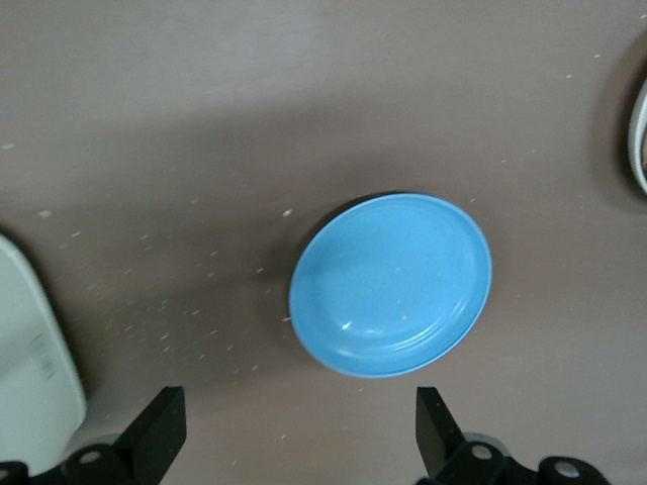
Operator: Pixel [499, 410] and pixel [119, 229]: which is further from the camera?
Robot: Pixel [499, 410]
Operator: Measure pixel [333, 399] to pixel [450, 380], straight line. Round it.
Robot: About 14 centimeters
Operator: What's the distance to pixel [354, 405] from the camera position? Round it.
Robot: About 46 centimeters
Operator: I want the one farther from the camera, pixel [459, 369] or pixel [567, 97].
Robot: Pixel [459, 369]
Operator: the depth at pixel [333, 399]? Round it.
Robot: About 45 centimeters
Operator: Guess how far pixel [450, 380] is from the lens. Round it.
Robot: About 47 centimeters
